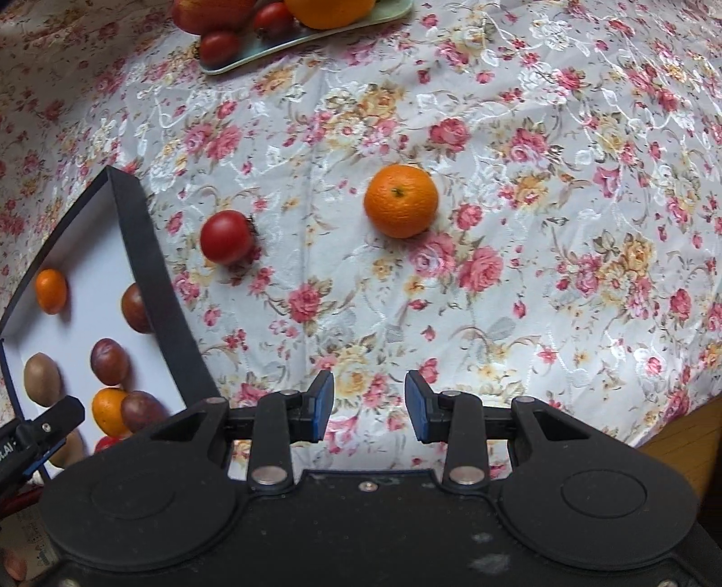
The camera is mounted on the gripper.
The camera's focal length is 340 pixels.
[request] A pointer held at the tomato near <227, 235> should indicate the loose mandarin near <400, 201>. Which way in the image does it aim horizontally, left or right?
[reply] right
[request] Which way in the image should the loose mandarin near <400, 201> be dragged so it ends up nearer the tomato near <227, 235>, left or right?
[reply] left
